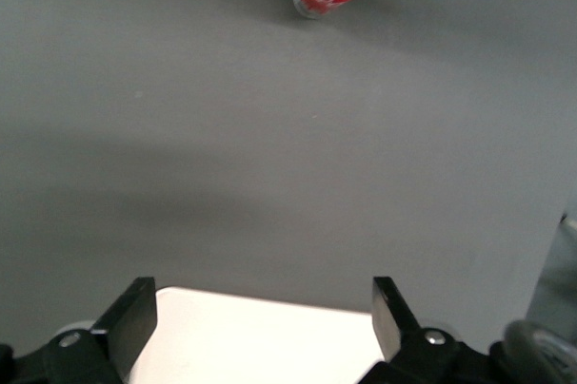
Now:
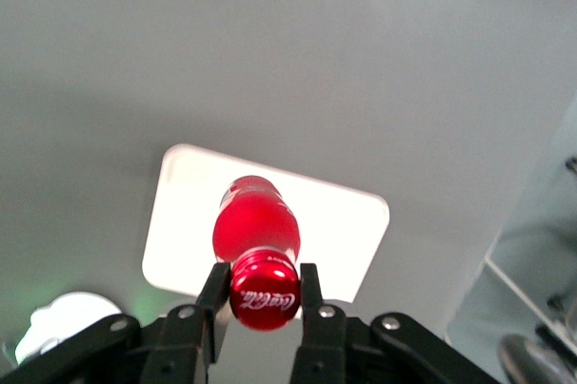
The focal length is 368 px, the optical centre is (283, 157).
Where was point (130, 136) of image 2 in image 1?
[108, 282]
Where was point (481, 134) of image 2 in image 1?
[486, 236]
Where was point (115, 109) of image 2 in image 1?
[89, 256]
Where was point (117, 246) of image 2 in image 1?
out of view
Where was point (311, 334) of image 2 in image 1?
on the gripper
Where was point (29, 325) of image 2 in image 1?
out of view
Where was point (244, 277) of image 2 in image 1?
moved
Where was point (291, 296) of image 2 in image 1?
moved
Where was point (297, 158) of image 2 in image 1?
[297, 284]
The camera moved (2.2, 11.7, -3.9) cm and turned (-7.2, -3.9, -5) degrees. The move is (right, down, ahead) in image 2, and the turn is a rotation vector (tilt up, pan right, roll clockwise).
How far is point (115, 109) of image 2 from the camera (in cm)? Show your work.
Match in image 1: (89, 256)
Lens distortion: small
Without the rotation = (89, 256) rotated by (7.2, 3.9, 5) degrees = (118, 190)
Disparity in y = 190 − 109 = 81 px
Pixels from centre = 190 − 157 = 33 px
Depth = (focal length × move down − pixels from centre × move ahead) ÷ disparity = (368 × 11.7 − 33 × (-3.9)) ÷ 81 = (4305.6 − (-128.7)) ÷ 81 = 4434.3 ÷ 81 = 54.7 cm
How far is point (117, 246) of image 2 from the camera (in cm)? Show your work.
Match in image 1: out of view, so can't triangulate
Depth by eye ≈ 61.7 cm
